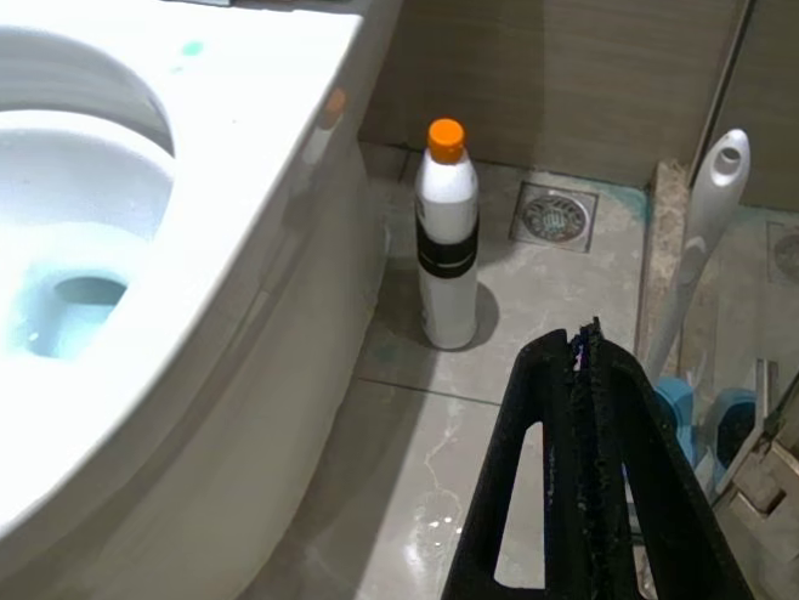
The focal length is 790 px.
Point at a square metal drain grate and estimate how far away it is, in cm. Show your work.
Location: (556, 211)
Endpoints: (515, 210), (591, 223)
Apparent size = √((591 - 515)² + (223 - 210)²) = 77 px
True size ≈ 9.8 cm
Distance from the camera = focal length · true size / apparent size = 790 · 9.8 / 77 = 100.5 cm
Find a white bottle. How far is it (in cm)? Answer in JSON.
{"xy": [448, 179], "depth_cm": 69.3}
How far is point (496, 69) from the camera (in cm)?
91.4
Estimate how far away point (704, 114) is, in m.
0.91
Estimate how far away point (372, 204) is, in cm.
87.2
